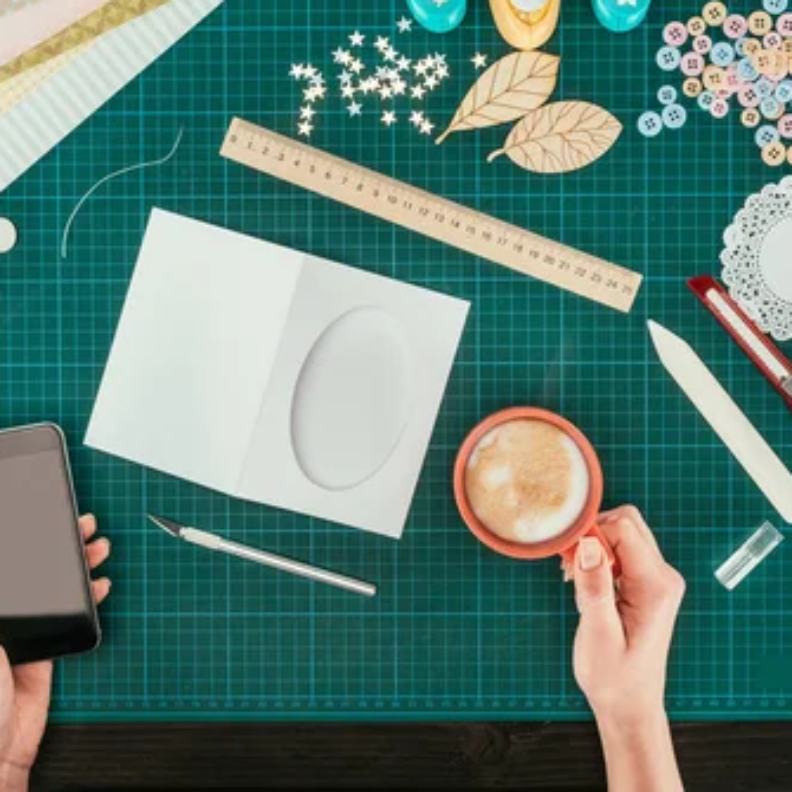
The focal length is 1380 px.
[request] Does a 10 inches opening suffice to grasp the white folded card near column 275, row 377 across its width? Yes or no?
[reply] yes
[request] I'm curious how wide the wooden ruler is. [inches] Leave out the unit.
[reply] 0.9
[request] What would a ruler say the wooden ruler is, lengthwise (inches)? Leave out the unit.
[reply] 10.2
